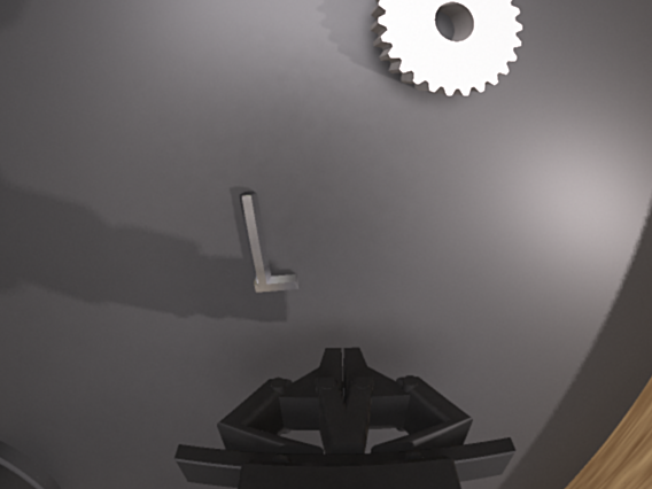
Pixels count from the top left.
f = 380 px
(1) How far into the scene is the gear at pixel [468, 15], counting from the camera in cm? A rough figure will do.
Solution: Looking through the camera, the gear at pixel [468, 15] is about 9 cm away.
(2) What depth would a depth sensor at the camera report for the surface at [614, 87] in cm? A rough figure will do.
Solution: The photo places the surface at [614, 87] at a depth of 12 cm.
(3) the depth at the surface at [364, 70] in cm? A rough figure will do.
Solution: The surface at [364, 70] appears at a camera distance of 12 cm.
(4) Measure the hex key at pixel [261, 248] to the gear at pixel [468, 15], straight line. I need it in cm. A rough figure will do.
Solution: The vector from the hex key at pixel [261, 248] to the gear at pixel [468, 15] has a length of 11 cm.
